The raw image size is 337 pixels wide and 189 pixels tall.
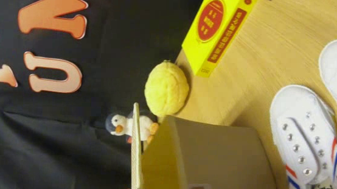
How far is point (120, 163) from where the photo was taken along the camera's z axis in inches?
47.06

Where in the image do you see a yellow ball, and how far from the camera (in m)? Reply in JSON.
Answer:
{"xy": [166, 88], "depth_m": 0.582}

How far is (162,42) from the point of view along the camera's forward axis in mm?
841

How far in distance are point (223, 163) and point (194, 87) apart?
1.309ft

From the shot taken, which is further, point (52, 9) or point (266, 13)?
point (52, 9)

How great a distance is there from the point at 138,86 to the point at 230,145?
2.730ft

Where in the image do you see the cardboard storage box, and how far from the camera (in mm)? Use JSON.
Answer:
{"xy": [221, 174], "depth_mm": 214}

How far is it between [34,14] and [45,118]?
2.678 feet

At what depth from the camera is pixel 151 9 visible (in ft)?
2.332

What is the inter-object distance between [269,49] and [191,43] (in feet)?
0.965

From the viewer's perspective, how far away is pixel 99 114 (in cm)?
120.1

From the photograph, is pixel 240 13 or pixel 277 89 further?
pixel 240 13

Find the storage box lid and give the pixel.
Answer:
(135,150)

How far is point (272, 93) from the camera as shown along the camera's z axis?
30.9 cm

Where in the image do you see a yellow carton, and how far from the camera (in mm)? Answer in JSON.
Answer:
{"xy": [218, 26], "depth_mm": 453}

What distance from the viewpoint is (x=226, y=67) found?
0.470 metres

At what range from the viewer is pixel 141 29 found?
0.783 m

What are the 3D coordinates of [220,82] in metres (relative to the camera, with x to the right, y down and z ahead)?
(0.129, -0.036, 0.477)

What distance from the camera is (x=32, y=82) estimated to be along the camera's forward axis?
0.921 metres

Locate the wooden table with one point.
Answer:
(307, 17)

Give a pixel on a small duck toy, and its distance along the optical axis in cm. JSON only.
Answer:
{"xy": [124, 125], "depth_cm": 78.3}

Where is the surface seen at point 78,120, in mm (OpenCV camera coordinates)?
(-588, 190, 1200)

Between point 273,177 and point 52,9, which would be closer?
point 273,177
